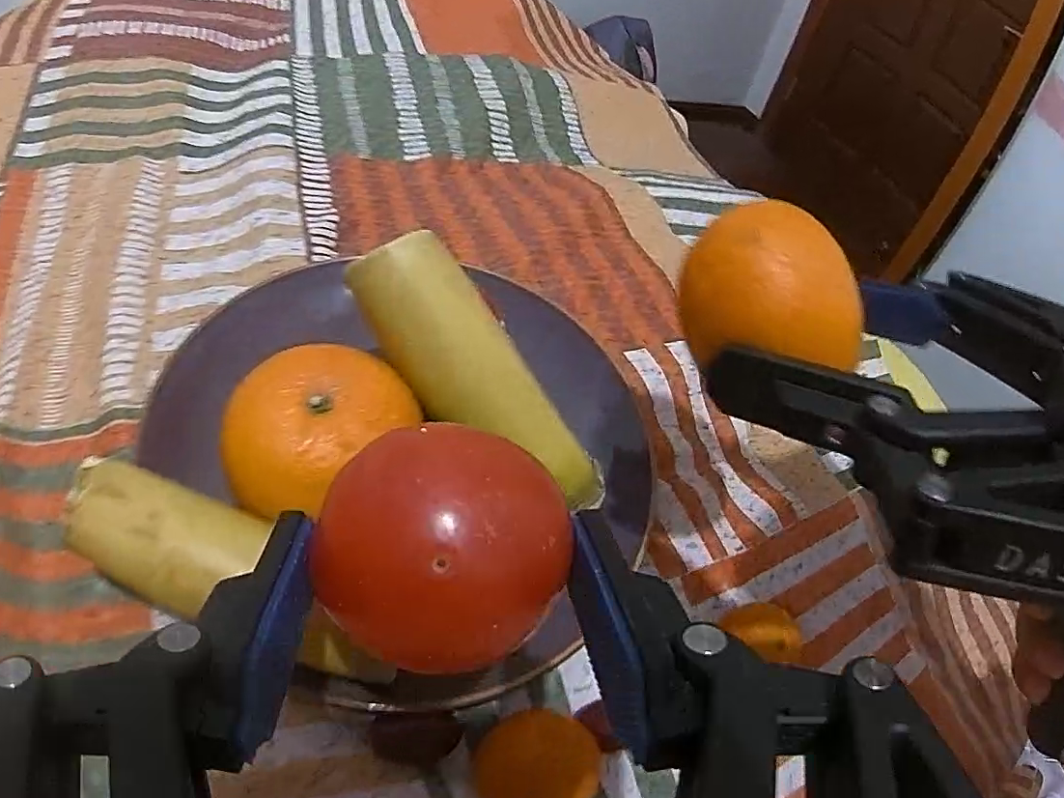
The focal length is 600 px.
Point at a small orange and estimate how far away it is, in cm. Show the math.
Position in the image: (311, 406)
Edges: (232, 489), (379, 358)
Apparent size = sqrt((379 - 232)**2 + (489 - 358)**2) = 197 px
Actual size ~ 6.2 cm
Distance = focal length * actual size / apparent size = 600 * 6.2 / 197 = 18.9 cm
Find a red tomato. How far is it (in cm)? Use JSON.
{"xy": [440, 554], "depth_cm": 9.2}
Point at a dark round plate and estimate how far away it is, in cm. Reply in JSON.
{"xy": [306, 305], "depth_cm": 25.2}
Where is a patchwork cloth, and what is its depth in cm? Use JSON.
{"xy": [145, 144], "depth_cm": 32.3}
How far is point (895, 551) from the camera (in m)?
0.081
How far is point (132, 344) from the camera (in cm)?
23.5
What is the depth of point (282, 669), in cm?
7.9
